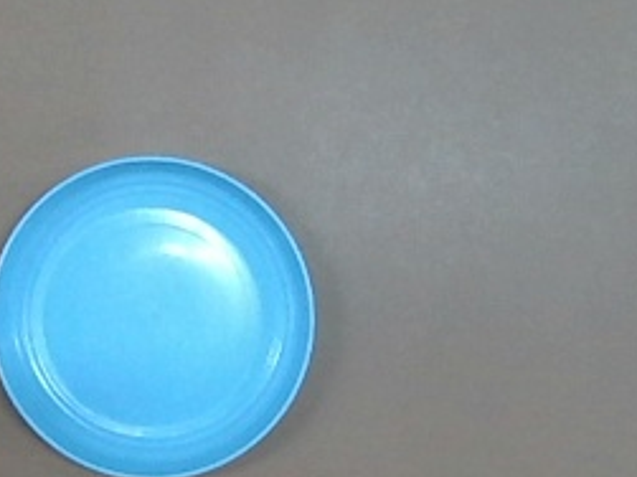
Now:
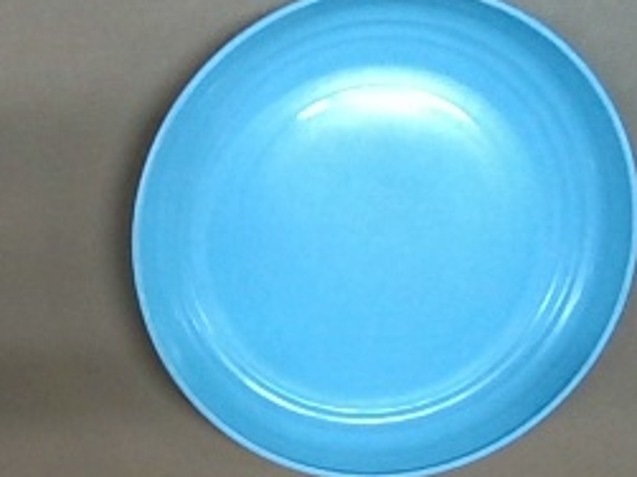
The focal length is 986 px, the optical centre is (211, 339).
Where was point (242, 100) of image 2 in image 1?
[63, 227]
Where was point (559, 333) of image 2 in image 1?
[273, 383]
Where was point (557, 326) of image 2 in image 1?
[271, 378]
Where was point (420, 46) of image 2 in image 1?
[174, 197]
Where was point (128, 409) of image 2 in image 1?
out of view
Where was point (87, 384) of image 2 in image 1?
out of view
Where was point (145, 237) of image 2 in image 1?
out of view
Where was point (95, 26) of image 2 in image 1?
out of view
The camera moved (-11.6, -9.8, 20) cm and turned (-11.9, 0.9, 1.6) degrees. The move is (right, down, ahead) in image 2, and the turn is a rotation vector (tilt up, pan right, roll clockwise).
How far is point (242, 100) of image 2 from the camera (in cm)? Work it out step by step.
Same point in image 1: (63, 227)
Lens distortion: small
Without the rotation = (63, 227) rotated by (11.9, -0.9, -1.6) degrees = (34, 16)
Parallax in x = 34 − 242 = -208 px
Pixels from centre = 34 − 211 = -177 px
Depth = (focal length × move right − pixels from centre × move ahead) / parallax = (986 × (-11.6) − (-177) × 20) / (-208) = (-11437.6 − (-3540)) / (-208) = -7897.6 / (-208) = 38.0 cm
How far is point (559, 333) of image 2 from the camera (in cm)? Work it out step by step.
Same point in image 1: (273, 383)
Lens distortion: small
Without the rotation = (273, 383) rotated by (11.9, -0.9, -1.6) degrees = (256, 175)
Parallax in x = 256 − 559 = -303 px
Pixels from centre = 256 − 211 = 45 px
Depth = (focal length × move right − pixels from centre × move ahead) / parallax = (986 × (-11.6) − 45 × 20) / (-303) = (-11437.6 − 900) / (-303) = -12337.6 / (-303) = 40.7 cm
